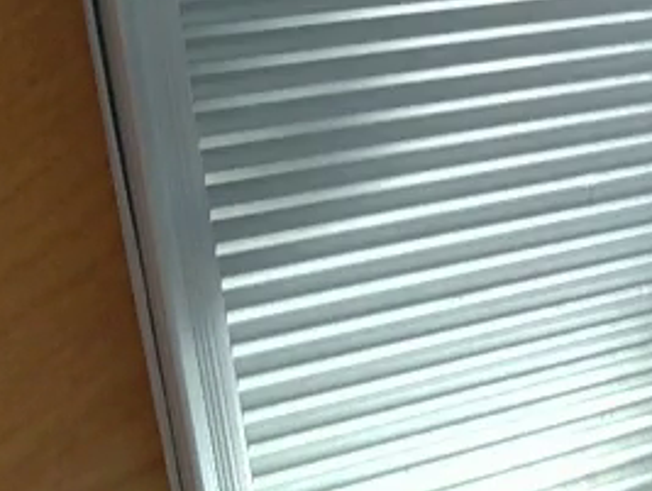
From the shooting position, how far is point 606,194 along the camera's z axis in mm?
144

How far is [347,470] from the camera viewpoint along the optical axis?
0.457 ft

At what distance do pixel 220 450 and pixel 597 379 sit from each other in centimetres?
5.9

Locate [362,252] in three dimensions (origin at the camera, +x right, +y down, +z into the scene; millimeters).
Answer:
(5, 1, 136)

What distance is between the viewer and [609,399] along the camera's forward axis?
14.9 cm

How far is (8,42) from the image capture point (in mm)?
179

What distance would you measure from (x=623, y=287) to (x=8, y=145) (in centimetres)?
11.4

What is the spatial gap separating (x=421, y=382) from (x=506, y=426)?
16 mm

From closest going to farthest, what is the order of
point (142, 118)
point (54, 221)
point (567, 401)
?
point (142, 118) → point (567, 401) → point (54, 221)

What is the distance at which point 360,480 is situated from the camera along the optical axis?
0.459 ft

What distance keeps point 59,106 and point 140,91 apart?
6.4 cm

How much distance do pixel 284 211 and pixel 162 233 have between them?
0.055 feet

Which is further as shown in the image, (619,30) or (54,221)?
(54,221)

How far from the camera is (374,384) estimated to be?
0.139m

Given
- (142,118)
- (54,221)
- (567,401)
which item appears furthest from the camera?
(54,221)

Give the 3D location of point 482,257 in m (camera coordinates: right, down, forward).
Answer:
(0.023, 0.002, 0.140)

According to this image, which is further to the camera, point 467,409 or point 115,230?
point 115,230

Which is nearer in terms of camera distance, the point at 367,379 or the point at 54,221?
the point at 367,379

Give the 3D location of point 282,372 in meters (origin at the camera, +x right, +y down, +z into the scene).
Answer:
(-0.006, 0.018, 0.135)

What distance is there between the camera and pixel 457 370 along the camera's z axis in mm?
142

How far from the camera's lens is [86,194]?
187 millimetres

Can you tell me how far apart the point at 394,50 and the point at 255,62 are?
0.78 inches

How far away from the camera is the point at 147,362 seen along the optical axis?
19.0cm
